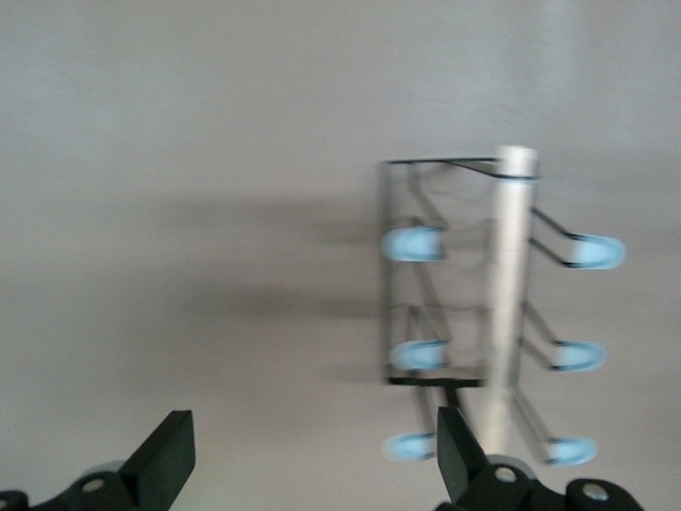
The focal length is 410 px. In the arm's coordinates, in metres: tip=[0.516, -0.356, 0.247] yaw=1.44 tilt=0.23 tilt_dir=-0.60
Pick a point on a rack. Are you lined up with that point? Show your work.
Rack: at (500, 309)
Going straight down, the gripper lands at: (360, 248)
Offset right in the picture ≈ 0.138 m
Offset up in the picture ≈ -0.061 m
Picture right, in the arm's axes = (cos(yaw), sin(yaw)) = (cos(1.44), sin(1.44)) = (0.130, 0.991)
Picture up, in the arm's axes = (-sin(yaw), cos(yaw)) = (-0.991, 0.130)
Move = offset right · picture right + offset up · picture up = 0.138 · (0.130, 0.991) + (-0.061) · (-0.991, 0.130) = (0.078, 0.129) m
Goal = tip + move = (0.516, -0.356) + (0.078, 0.129) = (0.594, -0.227) m
Distance to move = √(0.078² + 0.129²) = 0.151 m
Lined up (within 0.02 m)? 0.151 ≥ 0.02, so no
